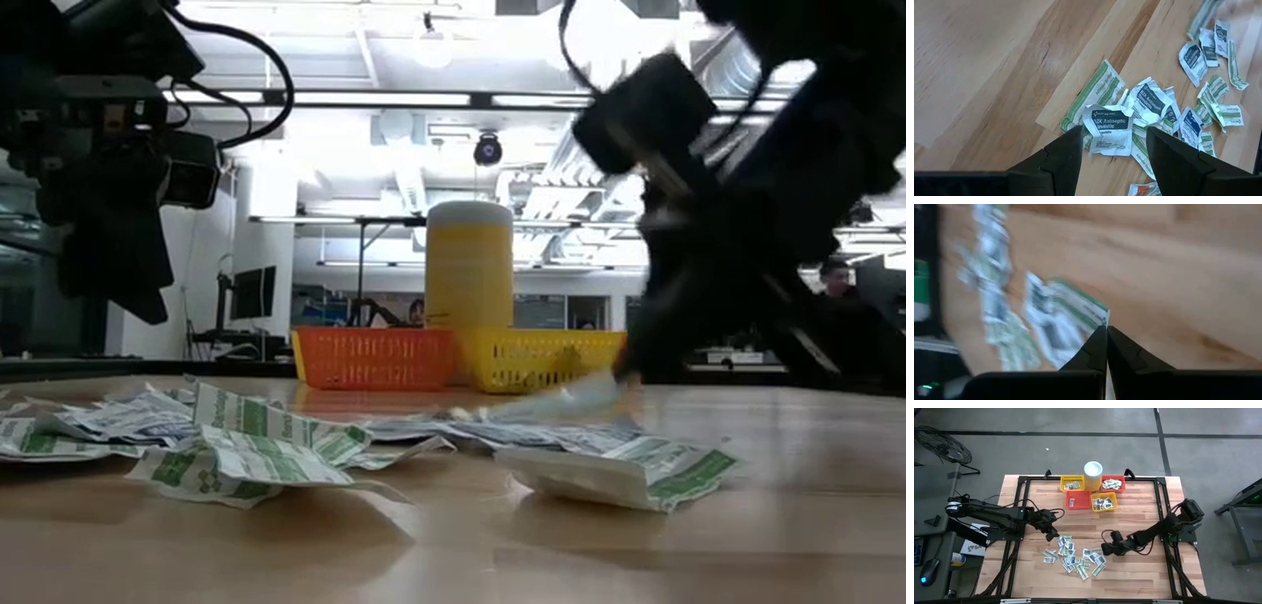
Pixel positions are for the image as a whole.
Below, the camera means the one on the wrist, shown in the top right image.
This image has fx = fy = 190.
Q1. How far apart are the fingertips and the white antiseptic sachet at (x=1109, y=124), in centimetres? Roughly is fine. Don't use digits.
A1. Six centimetres

